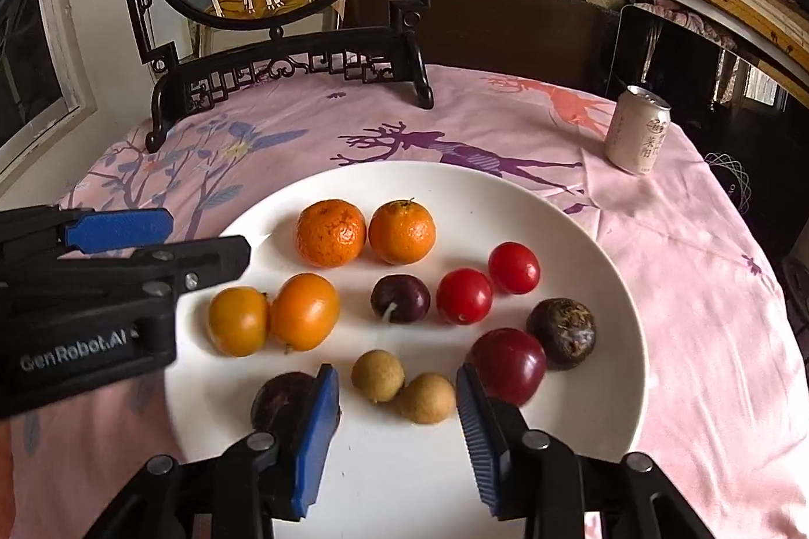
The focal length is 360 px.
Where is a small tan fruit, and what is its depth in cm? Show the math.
Position in the image: (377, 374)
Edges: (360, 357), (397, 393)
Size in pixels = √((397 - 360)² + (393 - 357)²) = 52 px
Physical size ≈ 2.4 cm
Depth = focal length × physical size / size in pixels = 360 × 2.4 / 52 = 16.6 cm
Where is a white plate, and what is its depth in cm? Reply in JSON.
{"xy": [399, 518], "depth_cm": 13.4}
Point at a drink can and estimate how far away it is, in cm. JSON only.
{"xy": [641, 117], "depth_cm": 27.6}
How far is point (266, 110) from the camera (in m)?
0.41
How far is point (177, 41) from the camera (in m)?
0.97
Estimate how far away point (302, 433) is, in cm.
8.0
